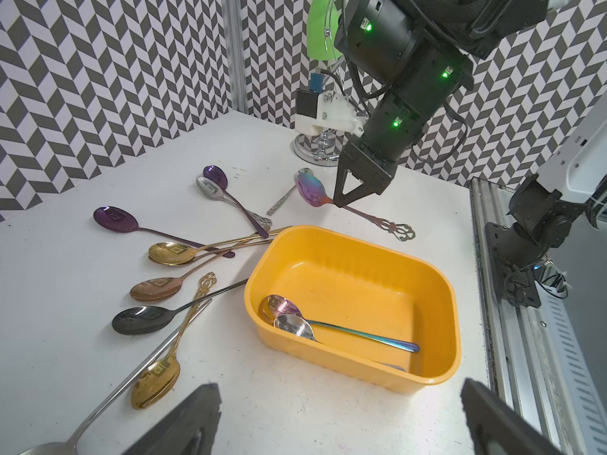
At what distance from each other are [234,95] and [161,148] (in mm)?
300

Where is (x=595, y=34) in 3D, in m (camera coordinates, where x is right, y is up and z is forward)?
(0.547, 0.343, 0.451)

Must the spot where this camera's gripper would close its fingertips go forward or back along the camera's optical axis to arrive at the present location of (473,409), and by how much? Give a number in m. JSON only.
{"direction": "back", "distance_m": 0.018}

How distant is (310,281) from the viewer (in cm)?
37.4

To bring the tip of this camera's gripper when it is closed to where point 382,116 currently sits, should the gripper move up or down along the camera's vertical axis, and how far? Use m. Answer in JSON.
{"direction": "up", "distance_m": 0.170}

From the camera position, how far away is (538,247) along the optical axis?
37.2 centimetres

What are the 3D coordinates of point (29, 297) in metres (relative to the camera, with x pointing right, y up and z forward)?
(-0.327, -0.079, 0.332)

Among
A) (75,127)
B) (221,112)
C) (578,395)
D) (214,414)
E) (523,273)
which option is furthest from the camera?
(221,112)

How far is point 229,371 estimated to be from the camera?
28.1cm

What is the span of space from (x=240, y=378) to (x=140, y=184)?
402 mm

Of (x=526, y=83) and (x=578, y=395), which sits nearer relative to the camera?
(x=578, y=395)

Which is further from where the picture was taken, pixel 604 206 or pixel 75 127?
pixel 604 206

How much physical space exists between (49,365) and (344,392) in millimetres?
308

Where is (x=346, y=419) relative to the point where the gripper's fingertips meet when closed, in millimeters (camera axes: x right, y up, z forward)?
(37, -132, 162)

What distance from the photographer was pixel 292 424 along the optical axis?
24.8 centimetres

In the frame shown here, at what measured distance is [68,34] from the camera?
433 millimetres

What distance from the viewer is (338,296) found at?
1.174ft

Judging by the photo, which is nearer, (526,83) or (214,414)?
(214,414)

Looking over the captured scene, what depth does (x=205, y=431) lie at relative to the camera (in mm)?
81

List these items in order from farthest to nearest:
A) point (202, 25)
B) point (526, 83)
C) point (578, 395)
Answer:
point (202, 25)
point (526, 83)
point (578, 395)

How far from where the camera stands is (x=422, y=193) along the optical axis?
0.578 metres

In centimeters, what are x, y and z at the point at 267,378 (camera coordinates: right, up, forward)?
(-3.9, -15.7, 27.7)

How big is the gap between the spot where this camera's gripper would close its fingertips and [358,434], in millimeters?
214

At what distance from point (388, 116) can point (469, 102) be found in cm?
46.4

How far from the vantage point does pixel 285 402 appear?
0.262 metres

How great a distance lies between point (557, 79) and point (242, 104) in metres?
0.780

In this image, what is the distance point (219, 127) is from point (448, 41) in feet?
1.986
